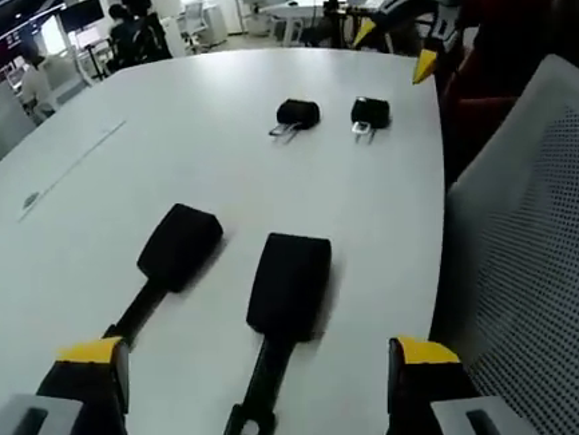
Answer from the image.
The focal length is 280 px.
[request] Is the point at (241, 415) at a shallower depth than the point at (190, 283)?
Options: Yes | No
[reply] Yes
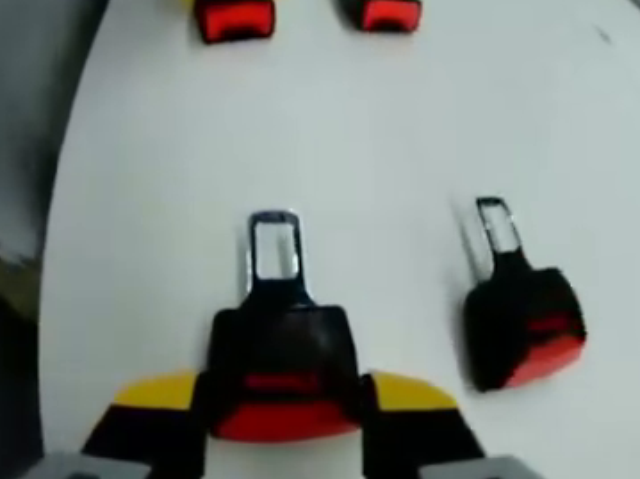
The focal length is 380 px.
[request] Is the point at (353, 159) at a shallower depth than the point at (98, 284)?
Options: Yes | No
[reply] No
